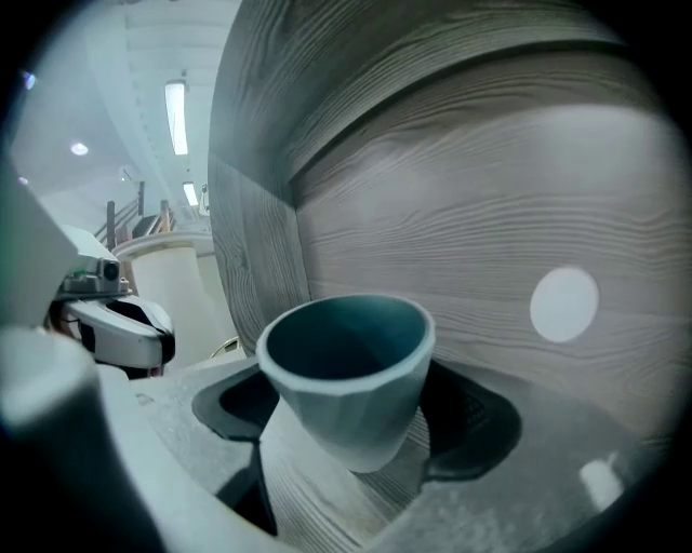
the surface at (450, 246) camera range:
4.1 inches.
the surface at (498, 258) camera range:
3.2 inches.
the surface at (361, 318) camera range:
4.0 inches.
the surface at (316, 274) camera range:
9.9 inches.
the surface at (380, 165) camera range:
5.0 inches.
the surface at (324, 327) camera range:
3.9 inches.
